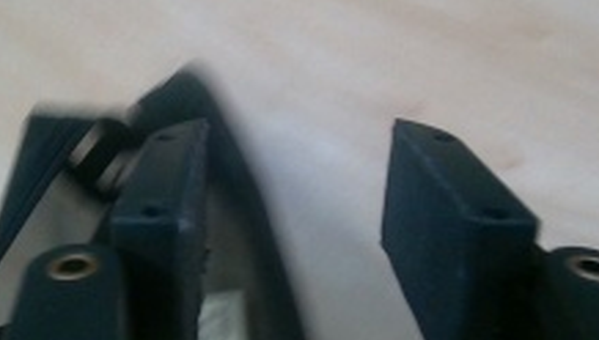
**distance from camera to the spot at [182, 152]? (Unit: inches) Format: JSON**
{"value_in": 3.7}

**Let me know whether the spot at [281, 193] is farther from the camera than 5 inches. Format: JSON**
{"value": true}

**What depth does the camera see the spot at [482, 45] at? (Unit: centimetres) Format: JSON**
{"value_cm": 26.3}

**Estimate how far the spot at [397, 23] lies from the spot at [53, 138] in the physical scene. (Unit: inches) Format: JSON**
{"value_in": 6.4}

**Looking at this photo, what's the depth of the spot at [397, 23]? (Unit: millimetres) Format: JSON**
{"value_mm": 273}

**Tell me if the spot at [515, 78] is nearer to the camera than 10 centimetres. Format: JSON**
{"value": false}

